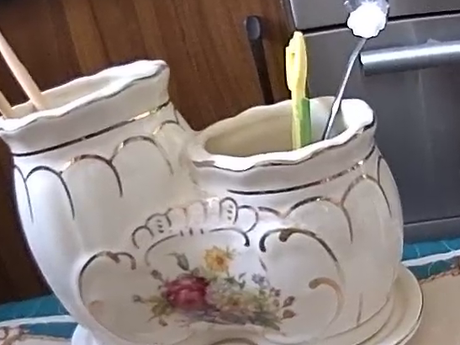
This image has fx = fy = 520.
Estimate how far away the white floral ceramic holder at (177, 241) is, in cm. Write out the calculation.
Real size ≈ 16.0 cm
Opposite edges: (22, 224), (396, 196)
Size in the image = sqrt((396 - 22)^2 + (224 - 196)^2) = 375 px
Distance from the camera = focal length * real size / size in the image = 520 * 16.0 / 375 = 22.2 cm
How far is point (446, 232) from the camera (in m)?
0.52
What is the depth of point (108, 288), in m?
0.21
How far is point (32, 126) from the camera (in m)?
0.19
